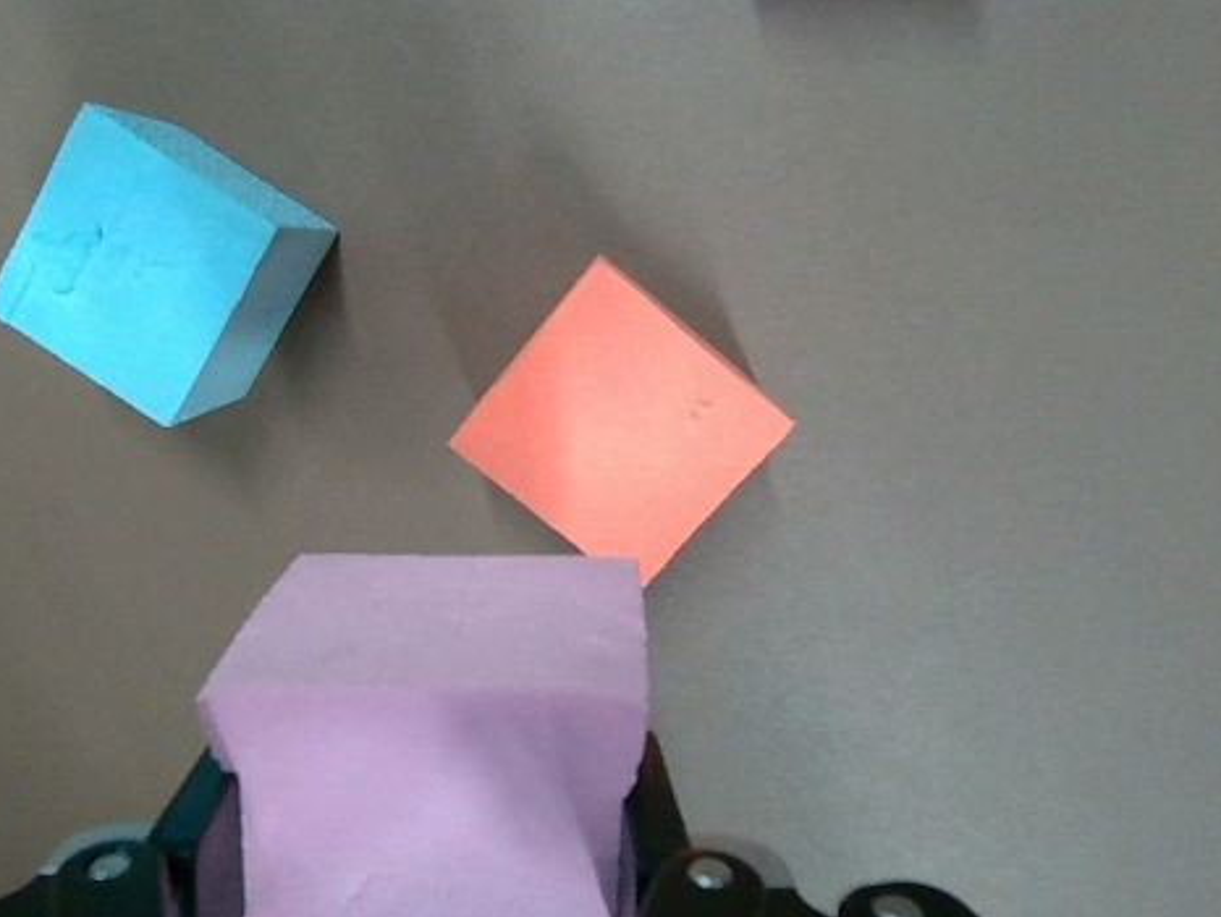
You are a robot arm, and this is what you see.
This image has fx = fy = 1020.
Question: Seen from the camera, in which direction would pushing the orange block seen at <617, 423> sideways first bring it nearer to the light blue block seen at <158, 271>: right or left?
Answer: left

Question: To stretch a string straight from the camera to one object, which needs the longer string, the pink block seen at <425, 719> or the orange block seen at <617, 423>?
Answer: the orange block

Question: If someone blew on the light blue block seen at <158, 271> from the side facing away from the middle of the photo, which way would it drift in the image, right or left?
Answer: right

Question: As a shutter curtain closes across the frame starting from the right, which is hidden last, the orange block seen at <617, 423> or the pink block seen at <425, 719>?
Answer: the pink block

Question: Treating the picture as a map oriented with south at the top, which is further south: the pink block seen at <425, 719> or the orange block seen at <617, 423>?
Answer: the orange block

